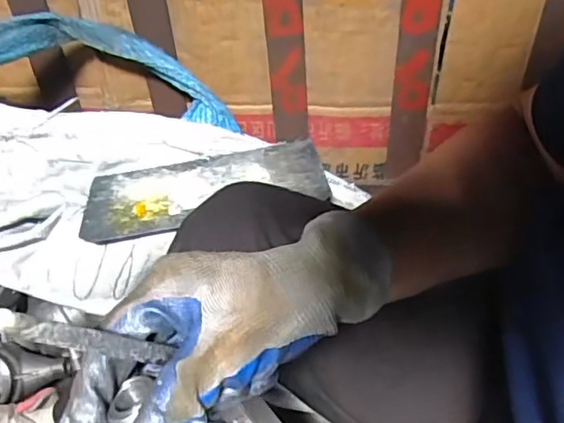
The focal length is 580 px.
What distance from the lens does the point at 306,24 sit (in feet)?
1.948

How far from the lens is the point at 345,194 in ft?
1.923

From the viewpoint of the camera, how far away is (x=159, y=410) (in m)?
0.242

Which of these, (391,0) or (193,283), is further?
(391,0)

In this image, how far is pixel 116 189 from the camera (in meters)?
0.586

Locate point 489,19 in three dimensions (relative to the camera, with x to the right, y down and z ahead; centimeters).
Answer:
(20.6, -19.1, 57.4)

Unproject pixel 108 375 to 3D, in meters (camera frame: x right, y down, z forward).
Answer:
(-0.076, 0.072, 0.253)

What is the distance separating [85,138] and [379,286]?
40.1 cm

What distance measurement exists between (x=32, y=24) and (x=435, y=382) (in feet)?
1.488

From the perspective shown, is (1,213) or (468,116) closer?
(1,213)

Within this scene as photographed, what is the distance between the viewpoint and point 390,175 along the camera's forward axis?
2.369ft

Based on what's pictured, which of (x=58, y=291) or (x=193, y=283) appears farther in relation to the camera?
(x=58, y=291)

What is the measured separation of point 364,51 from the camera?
1.993 feet

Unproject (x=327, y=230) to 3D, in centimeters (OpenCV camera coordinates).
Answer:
(2.3, 0.9, 29.4)

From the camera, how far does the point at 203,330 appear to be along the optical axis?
0.830 feet

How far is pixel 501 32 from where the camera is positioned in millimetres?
583

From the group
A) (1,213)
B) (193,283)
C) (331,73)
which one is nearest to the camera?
(193,283)

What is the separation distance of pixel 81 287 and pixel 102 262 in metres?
0.042

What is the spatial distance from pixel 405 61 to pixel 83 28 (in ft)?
1.077

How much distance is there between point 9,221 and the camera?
0.554 m

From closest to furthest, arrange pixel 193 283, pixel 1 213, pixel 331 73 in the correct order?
pixel 193 283, pixel 1 213, pixel 331 73

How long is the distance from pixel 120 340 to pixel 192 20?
16.89 inches
